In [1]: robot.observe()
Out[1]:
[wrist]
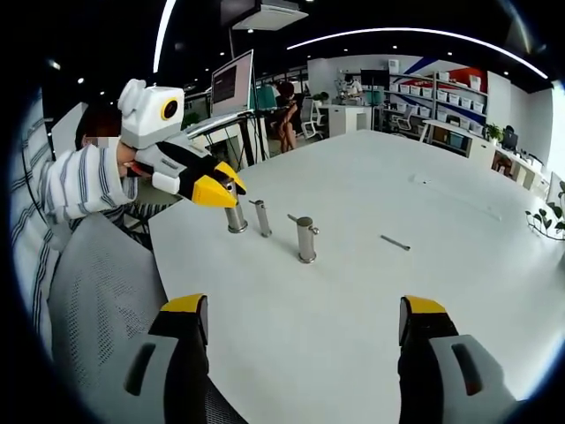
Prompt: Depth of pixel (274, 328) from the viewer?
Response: 7.0in

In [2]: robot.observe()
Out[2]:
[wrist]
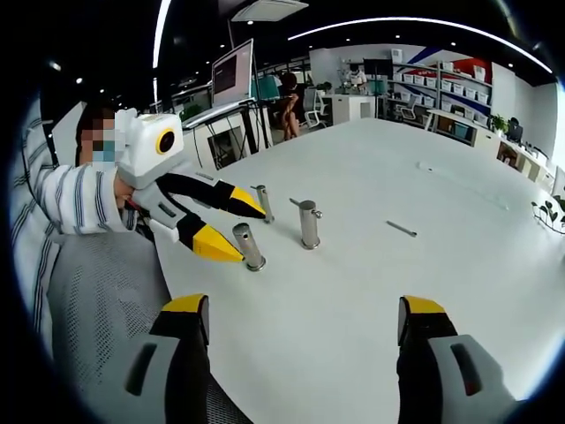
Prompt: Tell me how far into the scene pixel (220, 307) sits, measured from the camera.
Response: 7.4in

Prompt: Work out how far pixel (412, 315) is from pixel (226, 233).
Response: 10.9in

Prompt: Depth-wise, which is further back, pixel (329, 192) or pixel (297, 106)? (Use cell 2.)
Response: pixel (297, 106)

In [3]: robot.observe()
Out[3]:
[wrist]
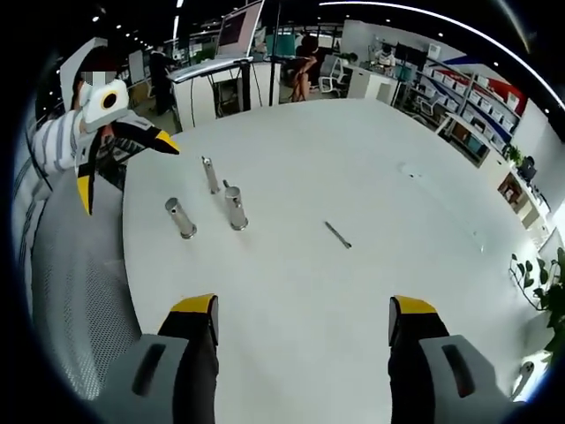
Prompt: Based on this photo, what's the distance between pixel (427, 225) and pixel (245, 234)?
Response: 12.6in

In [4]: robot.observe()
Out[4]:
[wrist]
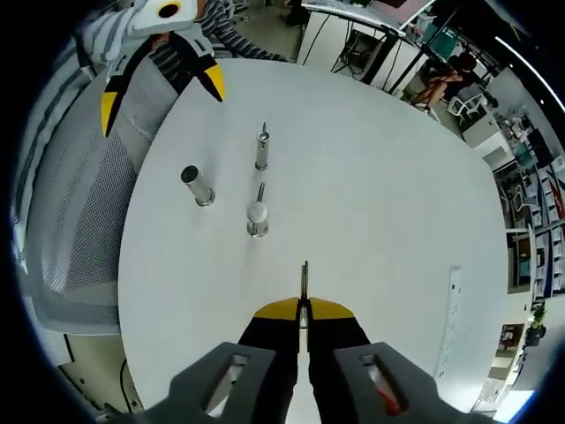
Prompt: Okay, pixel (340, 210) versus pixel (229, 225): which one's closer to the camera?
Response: pixel (229, 225)

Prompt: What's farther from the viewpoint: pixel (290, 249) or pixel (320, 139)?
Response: pixel (320, 139)

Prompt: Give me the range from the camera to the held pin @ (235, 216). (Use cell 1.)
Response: 8.2in

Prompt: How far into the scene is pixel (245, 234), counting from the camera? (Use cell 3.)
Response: 9.8in

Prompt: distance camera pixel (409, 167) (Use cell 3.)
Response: 15.9in

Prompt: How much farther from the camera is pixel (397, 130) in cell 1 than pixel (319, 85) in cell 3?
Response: 72.9in

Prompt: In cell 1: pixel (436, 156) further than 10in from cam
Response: yes

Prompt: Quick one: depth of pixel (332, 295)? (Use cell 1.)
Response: 8.1in

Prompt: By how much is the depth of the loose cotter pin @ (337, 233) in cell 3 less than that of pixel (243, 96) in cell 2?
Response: 11.1in

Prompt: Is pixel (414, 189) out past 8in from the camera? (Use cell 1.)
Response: yes

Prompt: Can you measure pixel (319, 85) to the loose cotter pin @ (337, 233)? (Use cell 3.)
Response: 92.2in

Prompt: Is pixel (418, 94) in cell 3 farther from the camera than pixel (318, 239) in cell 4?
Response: yes

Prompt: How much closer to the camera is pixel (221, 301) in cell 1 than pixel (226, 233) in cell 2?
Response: 3.2in

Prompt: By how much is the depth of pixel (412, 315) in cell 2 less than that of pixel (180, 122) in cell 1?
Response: 4.1in

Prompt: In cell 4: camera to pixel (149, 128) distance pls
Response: 8.9in

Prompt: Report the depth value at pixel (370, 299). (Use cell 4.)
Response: 8.8in

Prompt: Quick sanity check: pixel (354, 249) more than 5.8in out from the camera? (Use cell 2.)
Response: yes

